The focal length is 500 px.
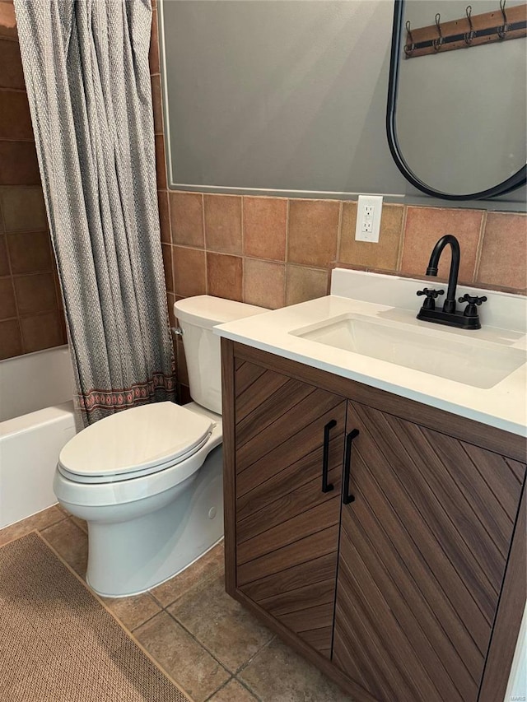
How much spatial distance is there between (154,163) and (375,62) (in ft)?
3.12

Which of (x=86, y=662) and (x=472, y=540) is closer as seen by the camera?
(x=472, y=540)

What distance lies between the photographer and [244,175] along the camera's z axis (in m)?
1.68

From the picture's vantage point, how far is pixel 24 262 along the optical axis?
2.32m

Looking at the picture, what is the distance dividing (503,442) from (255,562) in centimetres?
80

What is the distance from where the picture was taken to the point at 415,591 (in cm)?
98

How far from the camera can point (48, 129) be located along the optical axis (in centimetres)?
161

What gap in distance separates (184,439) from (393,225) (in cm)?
88

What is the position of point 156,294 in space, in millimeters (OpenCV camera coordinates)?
(-438, -232, 2020)

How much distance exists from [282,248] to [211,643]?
1208 mm

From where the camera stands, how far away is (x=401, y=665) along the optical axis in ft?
3.43

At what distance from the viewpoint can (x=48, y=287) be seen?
2.44 m

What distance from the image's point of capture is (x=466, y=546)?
874 mm

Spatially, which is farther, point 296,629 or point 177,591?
point 177,591

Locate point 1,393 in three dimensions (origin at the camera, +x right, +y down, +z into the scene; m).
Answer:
(-1.22, 0.20, 2.30)

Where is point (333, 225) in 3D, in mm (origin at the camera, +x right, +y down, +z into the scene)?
(211, -376, 1488)

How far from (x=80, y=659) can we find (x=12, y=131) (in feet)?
6.69

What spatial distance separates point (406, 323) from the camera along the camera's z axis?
1.27 m

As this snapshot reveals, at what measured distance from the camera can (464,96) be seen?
1180 mm

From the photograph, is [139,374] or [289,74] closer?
[289,74]

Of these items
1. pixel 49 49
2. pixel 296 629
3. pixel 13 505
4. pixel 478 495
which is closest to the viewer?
pixel 478 495

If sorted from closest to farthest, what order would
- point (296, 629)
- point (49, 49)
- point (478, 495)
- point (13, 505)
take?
point (478, 495) → point (296, 629) → point (49, 49) → point (13, 505)

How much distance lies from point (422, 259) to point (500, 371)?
384 millimetres
